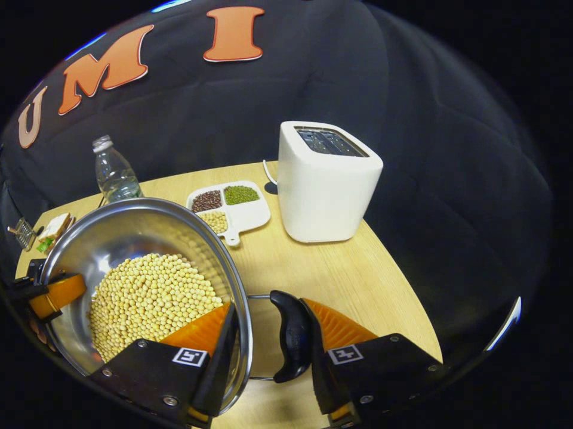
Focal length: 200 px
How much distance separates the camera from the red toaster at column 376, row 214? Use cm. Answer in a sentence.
No red toaster in view, so I can't say.
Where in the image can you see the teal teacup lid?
I can't see the teal teacup lid here.
Along the viewing direction, how far away is the white toaster at column 326, row 178? Use cm. Answer in a sentence.
The white toaster at column 326, row 178 is at a depth of 20.0 cm.
Depth estimate for the point at column 258, row 290, please. Use cm. Answer in a sentence.
The distance from the camera to the point at column 258, row 290 comes out to 21.5 cm.
